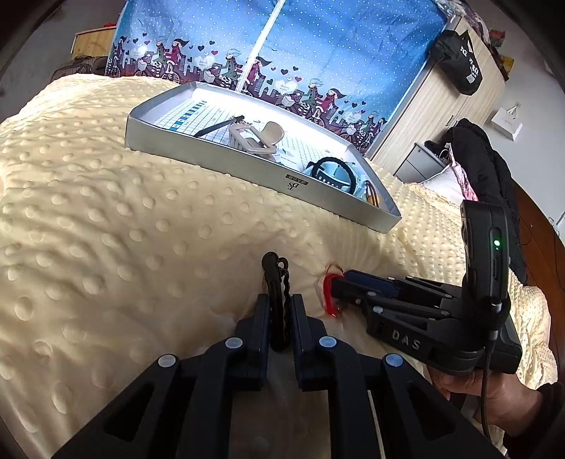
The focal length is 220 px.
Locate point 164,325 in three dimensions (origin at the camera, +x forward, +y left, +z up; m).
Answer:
(0.085, 0.052, -0.036)

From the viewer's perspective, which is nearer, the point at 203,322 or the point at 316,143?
the point at 203,322

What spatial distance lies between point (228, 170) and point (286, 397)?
0.188m

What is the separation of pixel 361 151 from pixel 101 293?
1.312m

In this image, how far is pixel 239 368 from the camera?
2.69 inches

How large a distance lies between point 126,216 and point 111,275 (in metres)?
0.046

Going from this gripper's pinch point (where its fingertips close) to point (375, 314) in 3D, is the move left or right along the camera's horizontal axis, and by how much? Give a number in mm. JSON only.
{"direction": "right", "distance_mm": 62}

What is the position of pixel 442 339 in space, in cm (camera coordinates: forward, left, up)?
(8.9, -9.3, -5.3)

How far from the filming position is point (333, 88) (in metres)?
0.777

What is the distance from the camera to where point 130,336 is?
0.224 ft

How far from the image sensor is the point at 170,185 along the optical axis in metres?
0.152

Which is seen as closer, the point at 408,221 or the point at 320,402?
the point at 320,402

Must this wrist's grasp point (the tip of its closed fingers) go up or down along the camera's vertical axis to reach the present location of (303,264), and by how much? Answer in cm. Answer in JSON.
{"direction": "up", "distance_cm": 2.1}

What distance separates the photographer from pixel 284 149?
0.303m

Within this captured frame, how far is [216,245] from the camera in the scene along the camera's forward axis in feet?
0.468

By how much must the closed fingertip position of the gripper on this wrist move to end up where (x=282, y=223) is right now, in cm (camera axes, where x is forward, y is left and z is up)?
(5.7, -0.3, 5.4)

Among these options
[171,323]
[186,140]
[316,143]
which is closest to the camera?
[171,323]

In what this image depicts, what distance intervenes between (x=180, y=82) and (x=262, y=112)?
0.731 meters

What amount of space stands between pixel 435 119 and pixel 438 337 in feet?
4.808

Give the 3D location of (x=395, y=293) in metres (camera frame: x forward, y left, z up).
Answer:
(0.161, -0.097, -0.040)

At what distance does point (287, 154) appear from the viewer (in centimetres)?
29.7

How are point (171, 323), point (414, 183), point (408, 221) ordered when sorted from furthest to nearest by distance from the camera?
point (414, 183) → point (408, 221) → point (171, 323)

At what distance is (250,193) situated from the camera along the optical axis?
0.193 meters

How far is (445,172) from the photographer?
778 mm

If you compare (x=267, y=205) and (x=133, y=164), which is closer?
(x=133, y=164)

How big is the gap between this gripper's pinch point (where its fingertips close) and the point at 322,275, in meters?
0.047

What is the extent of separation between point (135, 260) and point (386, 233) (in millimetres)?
295
